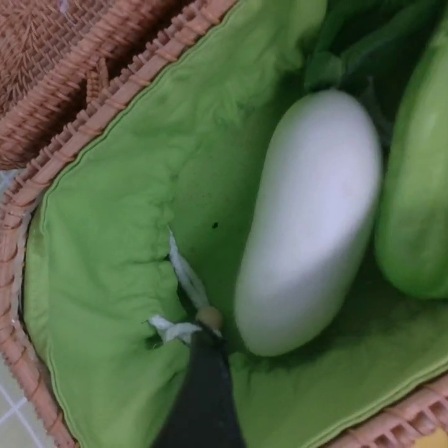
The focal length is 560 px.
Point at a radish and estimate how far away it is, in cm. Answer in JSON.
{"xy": [309, 224], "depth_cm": 24.1}
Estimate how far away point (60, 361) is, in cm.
22.9
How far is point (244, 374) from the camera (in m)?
0.251
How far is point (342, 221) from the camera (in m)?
0.235
